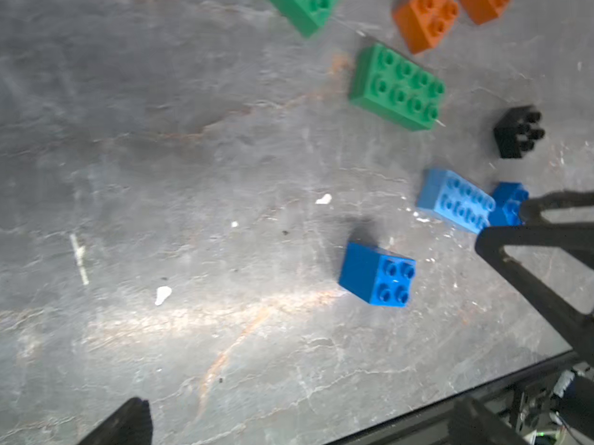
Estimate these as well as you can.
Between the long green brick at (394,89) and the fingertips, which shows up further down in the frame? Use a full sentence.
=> In the frame, the fingertips appear further down.
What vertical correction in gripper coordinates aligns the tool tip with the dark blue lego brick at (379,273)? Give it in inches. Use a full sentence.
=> For the arm to point straight at the dark blue lego brick at (379,273), its up/down shift in the gripper frame is 1.0 inches down.
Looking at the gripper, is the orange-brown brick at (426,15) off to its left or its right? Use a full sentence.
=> In this image, the orange-brown brick at (426,15) sits on the gripper's right.
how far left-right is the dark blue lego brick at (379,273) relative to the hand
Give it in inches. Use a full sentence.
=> The sideways correction needed to align the end effector with the dark blue lego brick at (379,273) is 2.0 inches right.
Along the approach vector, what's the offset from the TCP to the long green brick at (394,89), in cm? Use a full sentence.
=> Along where the gripper points, the separation between its tips and the long green brick at (394,89) is 15.9 centimeters.
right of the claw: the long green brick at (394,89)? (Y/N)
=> Y.
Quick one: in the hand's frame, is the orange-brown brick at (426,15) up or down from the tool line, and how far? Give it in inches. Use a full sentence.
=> The up/down move of the end effector in its own frame that lines it up with the orange-brown brick at (426,15) is 4.4 inches up.
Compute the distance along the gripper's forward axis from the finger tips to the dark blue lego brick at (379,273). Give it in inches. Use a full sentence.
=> Along the gripper's pointing direction, the dark blue lego brick at (379,273) lies ahead of the fingertips by 4.2 inches.
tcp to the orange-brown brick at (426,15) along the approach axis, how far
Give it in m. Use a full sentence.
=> Depth-wise, along the approach, the orange-brown brick at (426,15) lies in front of the fingers by 0.183 meters.
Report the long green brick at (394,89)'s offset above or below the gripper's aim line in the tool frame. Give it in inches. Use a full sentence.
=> The gripper's vertical error to the long green brick at (394,89), expressed in its own frame, is 2.8 inches up.
